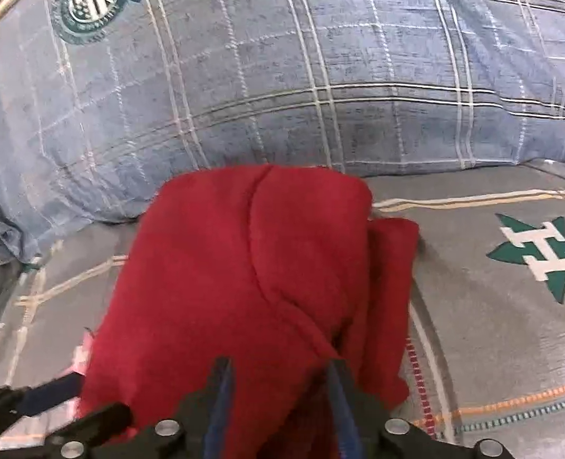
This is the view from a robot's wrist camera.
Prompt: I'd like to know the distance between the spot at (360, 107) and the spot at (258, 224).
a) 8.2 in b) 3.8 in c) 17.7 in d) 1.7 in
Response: a

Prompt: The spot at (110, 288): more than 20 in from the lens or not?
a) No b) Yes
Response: a

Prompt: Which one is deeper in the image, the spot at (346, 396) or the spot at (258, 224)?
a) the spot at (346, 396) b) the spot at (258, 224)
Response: b

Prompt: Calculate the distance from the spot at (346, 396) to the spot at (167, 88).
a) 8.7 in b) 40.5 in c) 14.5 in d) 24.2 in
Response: c

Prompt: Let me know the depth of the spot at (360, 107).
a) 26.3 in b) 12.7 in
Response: b

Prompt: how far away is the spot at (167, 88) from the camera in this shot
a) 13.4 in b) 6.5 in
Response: a

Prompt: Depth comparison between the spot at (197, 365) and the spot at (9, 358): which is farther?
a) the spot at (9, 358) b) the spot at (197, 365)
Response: a

